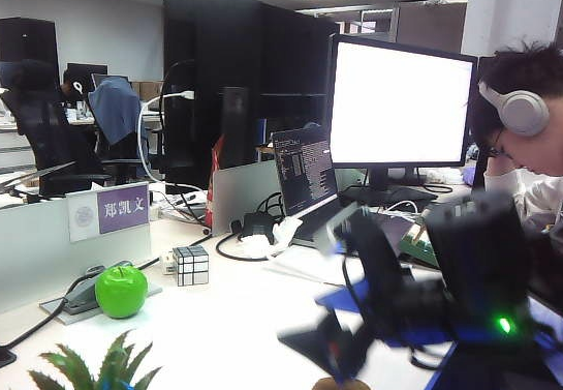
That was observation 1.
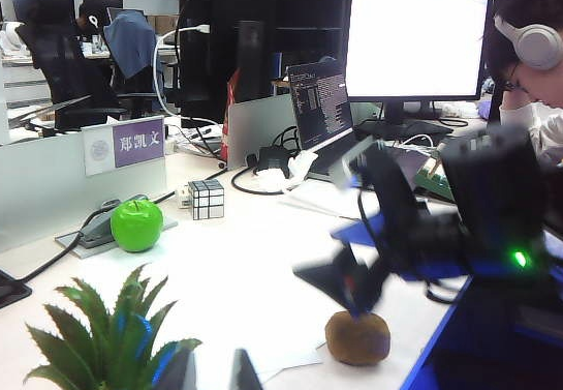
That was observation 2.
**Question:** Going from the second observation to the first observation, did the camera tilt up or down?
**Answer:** up

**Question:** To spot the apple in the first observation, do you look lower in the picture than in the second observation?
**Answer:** yes

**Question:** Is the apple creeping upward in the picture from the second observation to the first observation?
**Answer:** no

